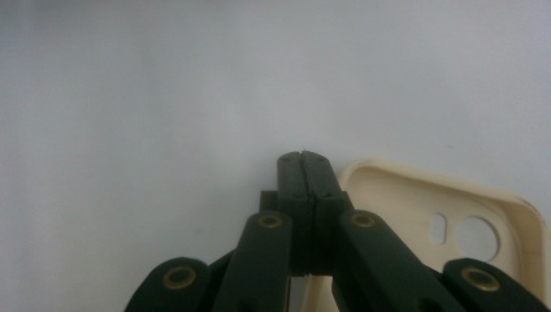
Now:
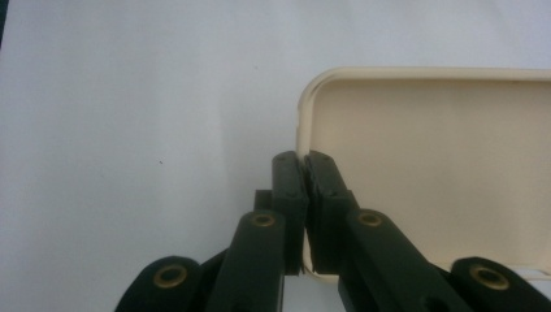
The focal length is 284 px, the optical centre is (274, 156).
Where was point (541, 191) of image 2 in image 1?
out of view
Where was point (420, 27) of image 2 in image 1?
[484, 63]
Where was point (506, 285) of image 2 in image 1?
on the gripper
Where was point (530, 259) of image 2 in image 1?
out of view
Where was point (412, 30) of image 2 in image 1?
[472, 73]
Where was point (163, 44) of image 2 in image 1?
[60, 230]
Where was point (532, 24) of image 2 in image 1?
out of view
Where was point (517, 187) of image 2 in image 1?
out of view
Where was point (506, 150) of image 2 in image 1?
out of view
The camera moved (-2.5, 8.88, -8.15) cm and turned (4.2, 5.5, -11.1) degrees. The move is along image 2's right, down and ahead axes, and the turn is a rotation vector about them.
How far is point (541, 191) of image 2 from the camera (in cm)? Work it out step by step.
Same point in image 1: out of view, so can't triangulate
Depth ~ 9.9 cm
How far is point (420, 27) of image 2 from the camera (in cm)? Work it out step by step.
Same point in image 1: (484, 63)
Lens distortion: small
Corrected for the turn = (484, 63) rotated by (-4.2, -5.5, 11.1) degrees = (452, 127)
Disparity in y = 127 - 27 = 100 px
Pixels from centre = 127 - 156 = -29 px
Depth = (focal length * move down - pixels from centre * move ahead) / disparity = (284 * 8.88 - (-29) * (-8.15)) / 100 = (2521.92 - 236.35) / 100 = 2285.57 / 100 = 22.9 cm
